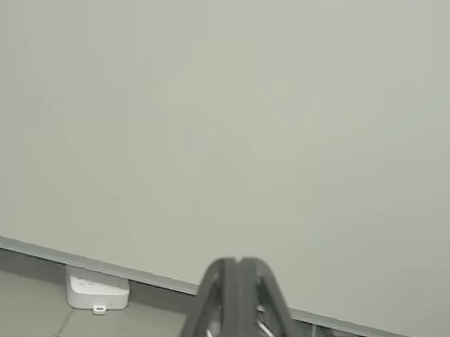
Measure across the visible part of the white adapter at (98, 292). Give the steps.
True span ≈ 9.3 cm
Opposite edges: (67, 285), (127, 300)
Span in pixels = √((127 - 67)² + (300 - 285)²) = 62 px
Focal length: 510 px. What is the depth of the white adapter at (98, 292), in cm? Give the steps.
Depth = focal length · true span / span in pixels = 510 · 9.3 / 62 = 76.5 cm
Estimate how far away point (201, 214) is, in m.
0.727
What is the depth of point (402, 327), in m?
0.840
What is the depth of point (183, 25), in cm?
59.5
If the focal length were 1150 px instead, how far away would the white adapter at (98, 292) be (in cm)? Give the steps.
Depth = focal length · true span / span in pixels = 1150 · 9.3 / 62 = 172.5 cm
